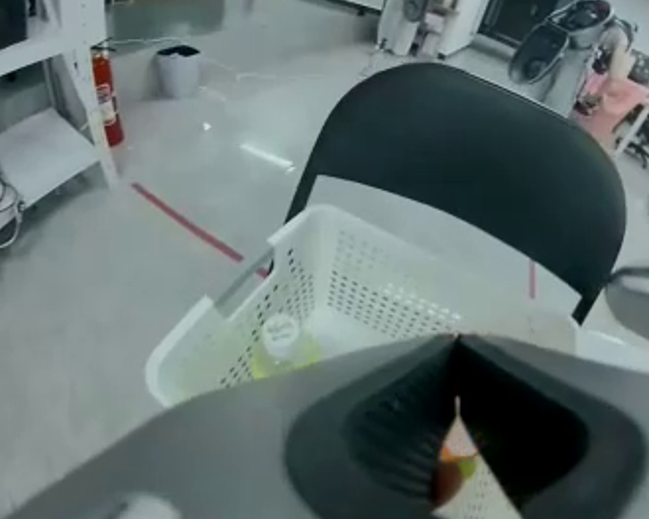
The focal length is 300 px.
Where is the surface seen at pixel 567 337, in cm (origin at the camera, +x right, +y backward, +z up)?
(25.7, -26.1, -10.5)

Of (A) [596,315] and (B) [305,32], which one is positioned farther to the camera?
(B) [305,32]

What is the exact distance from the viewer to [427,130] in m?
0.327

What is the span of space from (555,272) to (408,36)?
130.98 inches

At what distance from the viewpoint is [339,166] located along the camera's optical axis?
1.301 ft

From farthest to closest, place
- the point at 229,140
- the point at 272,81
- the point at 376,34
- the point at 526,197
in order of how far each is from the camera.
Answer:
the point at 376,34 → the point at 272,81 → the point at 229,140 → the point at 526,197

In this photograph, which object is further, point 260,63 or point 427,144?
point 260,63

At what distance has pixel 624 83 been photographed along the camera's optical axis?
4.132ft

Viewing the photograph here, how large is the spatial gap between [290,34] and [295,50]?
0.423m

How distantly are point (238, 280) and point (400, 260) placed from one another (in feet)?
0.567

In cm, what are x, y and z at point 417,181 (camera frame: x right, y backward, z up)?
(11.6, -36.1, 9.9)

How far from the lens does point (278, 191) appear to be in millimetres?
1296

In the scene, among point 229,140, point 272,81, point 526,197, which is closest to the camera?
point 526,197

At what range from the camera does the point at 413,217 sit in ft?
4.136

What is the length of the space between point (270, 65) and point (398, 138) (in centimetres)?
224.9

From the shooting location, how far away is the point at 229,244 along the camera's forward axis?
1.105 meters

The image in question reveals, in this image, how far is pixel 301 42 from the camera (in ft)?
8.008

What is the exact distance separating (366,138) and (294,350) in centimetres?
26.2

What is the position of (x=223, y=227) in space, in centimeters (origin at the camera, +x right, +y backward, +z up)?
(-37.3, -115.6, 10.9)

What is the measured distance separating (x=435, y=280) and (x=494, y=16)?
6631mm

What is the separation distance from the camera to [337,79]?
2098 millimetres

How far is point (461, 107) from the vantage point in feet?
0.976

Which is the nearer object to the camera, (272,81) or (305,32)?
(272,81)
